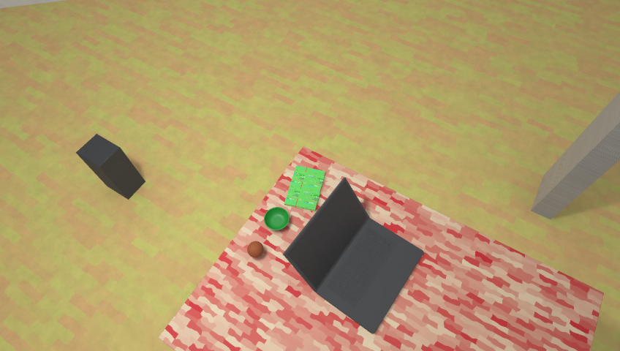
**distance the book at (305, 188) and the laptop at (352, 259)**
0.33 m

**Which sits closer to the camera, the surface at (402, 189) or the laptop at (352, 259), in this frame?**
the laptop at (352, 259)

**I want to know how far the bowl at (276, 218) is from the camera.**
1.44 m

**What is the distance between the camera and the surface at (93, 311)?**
2.12 m

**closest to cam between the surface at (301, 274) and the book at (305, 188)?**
the surface at (301, 274)

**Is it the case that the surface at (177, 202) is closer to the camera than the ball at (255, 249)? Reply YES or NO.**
NO

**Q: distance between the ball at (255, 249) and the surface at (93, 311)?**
1.36 m

